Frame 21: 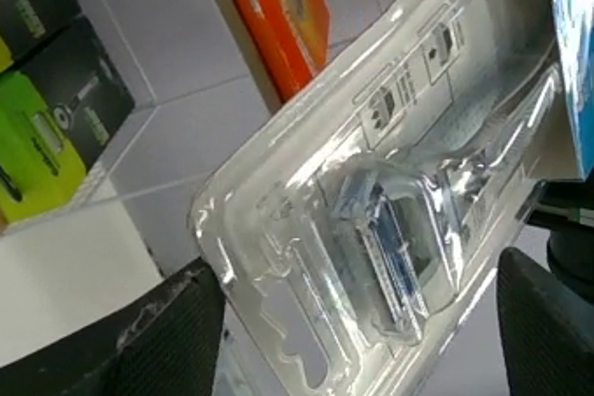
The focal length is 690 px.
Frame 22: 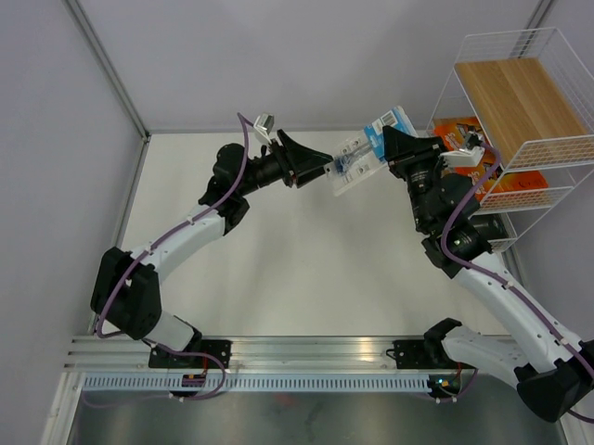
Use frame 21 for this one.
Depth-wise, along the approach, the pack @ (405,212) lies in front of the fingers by 0.7 inches.
